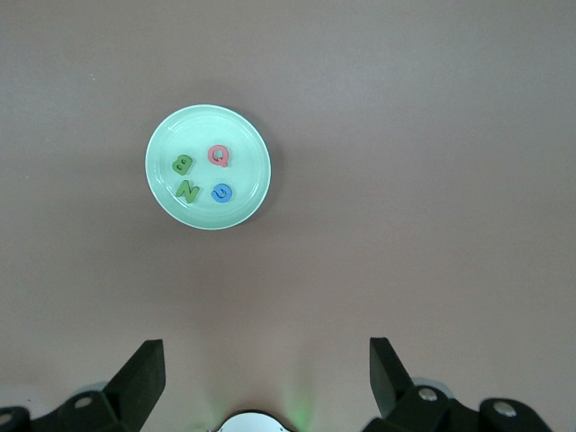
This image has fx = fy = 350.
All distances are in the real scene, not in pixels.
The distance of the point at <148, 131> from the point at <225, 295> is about 313 mm.
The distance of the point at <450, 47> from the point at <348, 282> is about 412 mm.
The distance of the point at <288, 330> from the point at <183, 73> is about 483 mm.
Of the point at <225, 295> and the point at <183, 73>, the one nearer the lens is the point at <183, 73>.
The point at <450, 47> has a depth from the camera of 519 mm.
